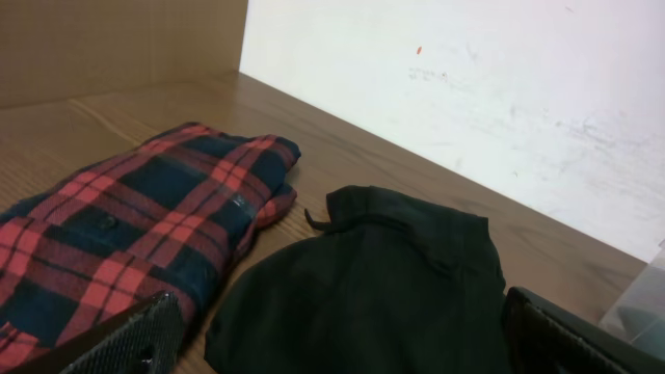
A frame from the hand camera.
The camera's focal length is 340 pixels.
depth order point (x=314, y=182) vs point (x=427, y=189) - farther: point (x=427, y=189)
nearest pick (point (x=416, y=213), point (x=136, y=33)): point (x=416, y=213)
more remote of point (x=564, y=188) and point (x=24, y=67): point (x=564, y=188)
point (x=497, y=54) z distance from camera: 52.0 centimetres
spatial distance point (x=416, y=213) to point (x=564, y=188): 33.3 centimetres
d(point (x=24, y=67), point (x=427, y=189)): 54.8 centimetres
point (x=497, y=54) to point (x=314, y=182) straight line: 35.1 centimetres
